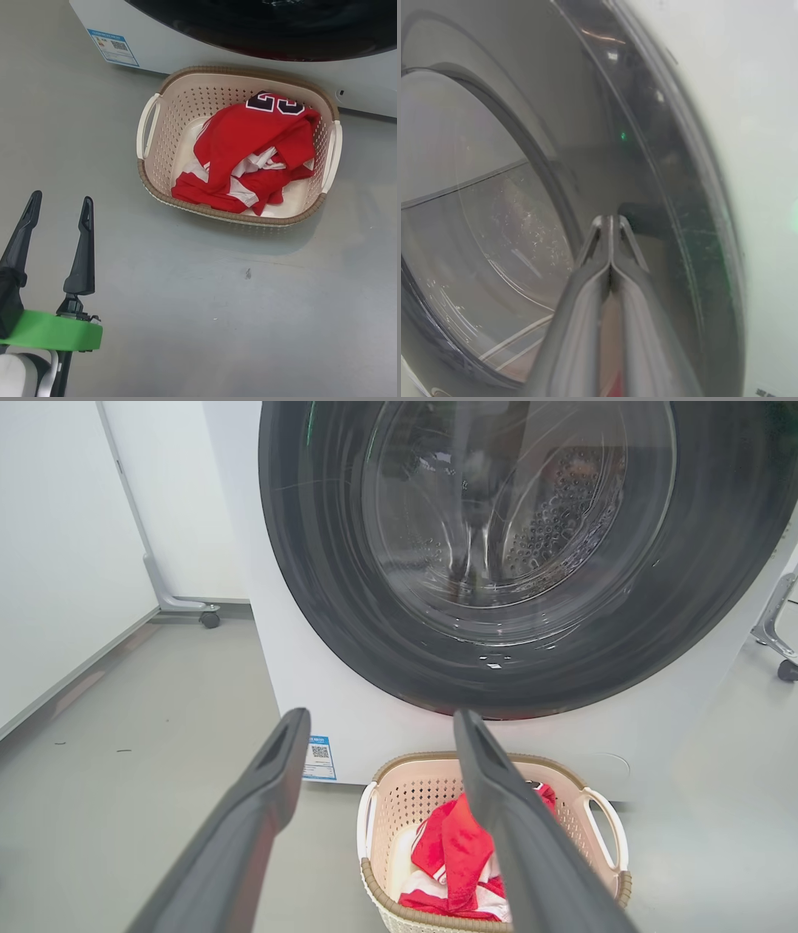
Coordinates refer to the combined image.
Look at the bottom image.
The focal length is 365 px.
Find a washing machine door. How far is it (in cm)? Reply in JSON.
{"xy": [330, 585], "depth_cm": 40.0}
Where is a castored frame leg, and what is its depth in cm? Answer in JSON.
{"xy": [792, 668], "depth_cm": 85.5}
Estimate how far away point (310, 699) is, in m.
0.518
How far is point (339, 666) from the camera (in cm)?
47.9
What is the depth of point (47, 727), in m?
0.791
